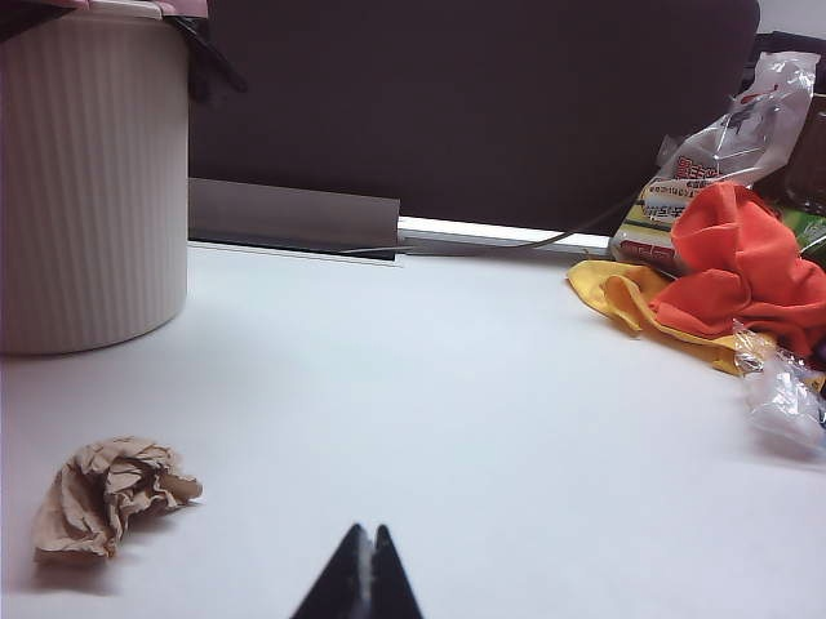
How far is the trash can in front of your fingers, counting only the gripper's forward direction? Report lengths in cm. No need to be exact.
33
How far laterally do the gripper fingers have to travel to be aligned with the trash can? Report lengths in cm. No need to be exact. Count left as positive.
21
